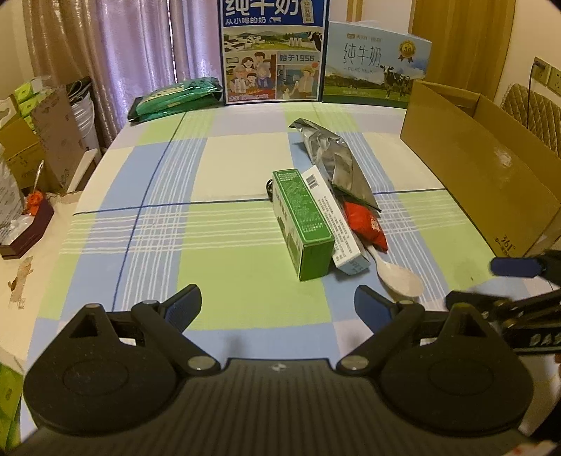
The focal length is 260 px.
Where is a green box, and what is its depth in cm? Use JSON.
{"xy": [308, 236], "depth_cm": 22.6}
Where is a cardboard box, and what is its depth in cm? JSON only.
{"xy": [497, 170], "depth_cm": 25.0}
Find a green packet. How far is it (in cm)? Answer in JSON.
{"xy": [193, 94], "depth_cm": 49.7}
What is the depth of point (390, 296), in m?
0.243
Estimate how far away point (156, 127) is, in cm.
47.9
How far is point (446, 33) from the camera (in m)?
0.523
